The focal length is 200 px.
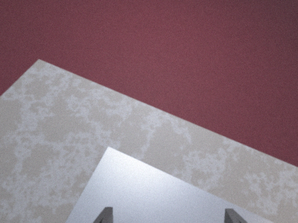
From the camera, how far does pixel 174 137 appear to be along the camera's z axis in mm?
369

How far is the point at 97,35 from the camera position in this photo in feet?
5.442

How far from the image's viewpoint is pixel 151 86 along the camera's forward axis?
4.821ft

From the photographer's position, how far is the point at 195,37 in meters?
1.840

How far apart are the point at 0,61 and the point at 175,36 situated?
136.9 cm

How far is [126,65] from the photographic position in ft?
5.054

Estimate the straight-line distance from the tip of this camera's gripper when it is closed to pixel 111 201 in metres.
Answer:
0.221

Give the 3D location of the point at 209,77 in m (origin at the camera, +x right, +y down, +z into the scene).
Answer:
(0.480, -0.271, 1.603)

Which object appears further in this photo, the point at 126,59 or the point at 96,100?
the point at 126,59

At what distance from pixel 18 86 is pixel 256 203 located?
46.8 centimetres

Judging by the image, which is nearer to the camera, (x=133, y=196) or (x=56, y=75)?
(x=133, y=196)

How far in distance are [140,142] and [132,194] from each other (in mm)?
88

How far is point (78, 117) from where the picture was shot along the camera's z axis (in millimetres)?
362

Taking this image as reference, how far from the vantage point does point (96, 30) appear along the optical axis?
1.688 metres

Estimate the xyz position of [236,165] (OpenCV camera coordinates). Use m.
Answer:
(0.156, 0.097, 0.359)

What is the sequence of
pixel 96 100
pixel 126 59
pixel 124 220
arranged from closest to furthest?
pixel 124 220
pixel 96 100
pixel 126 59

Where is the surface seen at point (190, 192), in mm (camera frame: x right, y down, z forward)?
(67, 130, 323)

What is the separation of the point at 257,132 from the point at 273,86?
511 mm

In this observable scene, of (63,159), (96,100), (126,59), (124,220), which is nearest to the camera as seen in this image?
(124,220)

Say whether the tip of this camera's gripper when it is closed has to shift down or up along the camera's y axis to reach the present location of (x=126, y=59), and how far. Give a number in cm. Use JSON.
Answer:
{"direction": "up", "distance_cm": 46.2}

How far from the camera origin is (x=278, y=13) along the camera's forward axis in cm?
226.7

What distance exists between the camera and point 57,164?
31.6 centimetres

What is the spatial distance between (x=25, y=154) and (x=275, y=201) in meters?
0.415

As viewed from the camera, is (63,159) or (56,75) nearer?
(63,159)

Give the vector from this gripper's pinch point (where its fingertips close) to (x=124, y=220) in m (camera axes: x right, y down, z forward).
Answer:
(-0.045, 0.102, 0.186)

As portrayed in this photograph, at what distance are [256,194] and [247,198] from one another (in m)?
0.020
